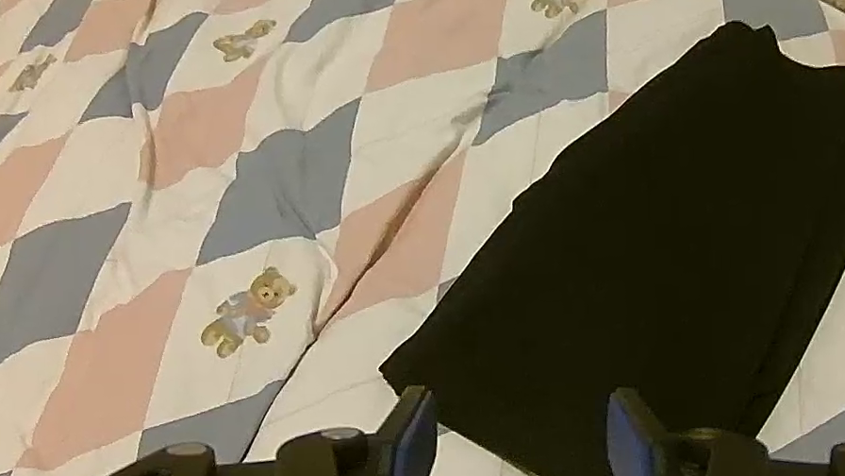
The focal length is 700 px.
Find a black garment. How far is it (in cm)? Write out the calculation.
Location: (675, 258)
Edges: (549, 170), (795, 368)
Size in the image = sqrt((795 - 549)^2 + (368 - 170)^2) = 316 px
Physical size: about 23.2 cm
Distance = focal length * physical size / size in the image = 700 * 23.2 / 316 = 51.4 cm
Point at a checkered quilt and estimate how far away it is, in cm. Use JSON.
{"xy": [151, 190], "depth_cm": 58.8}
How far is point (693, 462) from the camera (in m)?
0.097
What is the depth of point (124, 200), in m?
0.578
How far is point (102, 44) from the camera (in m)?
0.724
